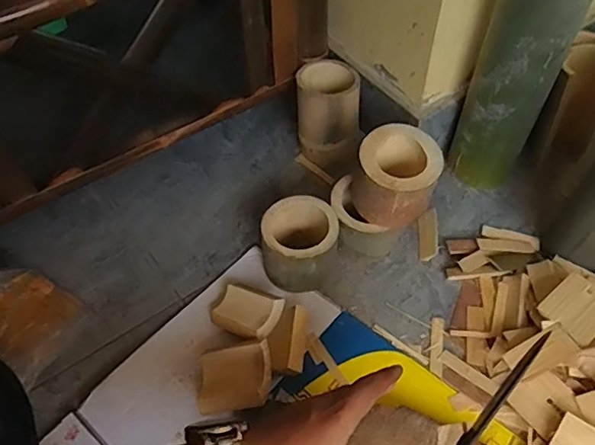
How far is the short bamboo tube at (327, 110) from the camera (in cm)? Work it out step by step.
Edges: (327, 59), (327, 151)
True size ≈ 13.0 cm
Size in pixels = 151 - 59 = 92 px
Focal length ≈ 520 px
Distance = focal length · true size / size in pixels = 520 · 13.0 / 92 = 73.5 cm
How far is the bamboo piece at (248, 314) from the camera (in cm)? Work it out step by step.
Edges: (215, 304), (277, 323)
True size ≈ 7.3 cm
Size in pixels = √((277 - 215)² + (323 - 304)²) = 65 px
Distance = focal length · true size / size in pixels = 520 · 7.3 / 65 = 58.4 cm
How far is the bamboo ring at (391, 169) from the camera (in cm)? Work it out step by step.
Edges: (395, 123), (395, 228)
True size ≈ 12.0 cm
Size in pixels = 228 - 123 = 105 px
Distance = focal length · true size / size in pixels = 520 · 12.0 / 105 = 59.4 cm
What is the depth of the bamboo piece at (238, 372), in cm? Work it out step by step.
Edges: (266, 339), (202, 414)
True size ≈ 10.1 cm
Size in pixels = √((266 - 202)² + (414 - 339)²) = 99 px
Distance = focal length · true size / size in pixels = 520 · 10.1 / 99 = 53.1 cm
